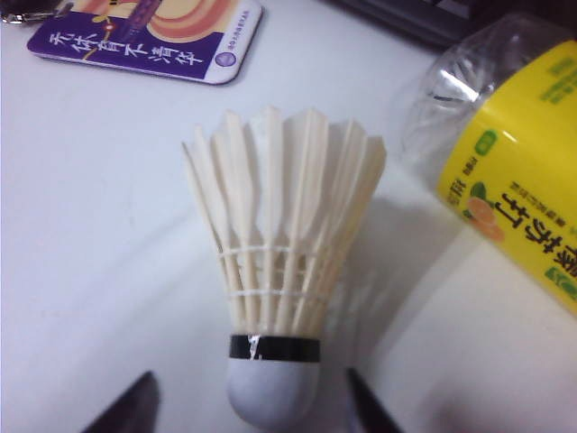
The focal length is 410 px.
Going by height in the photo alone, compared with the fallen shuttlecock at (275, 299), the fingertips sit lower.
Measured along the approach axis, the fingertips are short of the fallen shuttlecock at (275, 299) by 2.3 cm.
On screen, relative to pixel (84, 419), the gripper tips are higher.
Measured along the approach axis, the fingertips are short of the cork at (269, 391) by 0.6 cm.
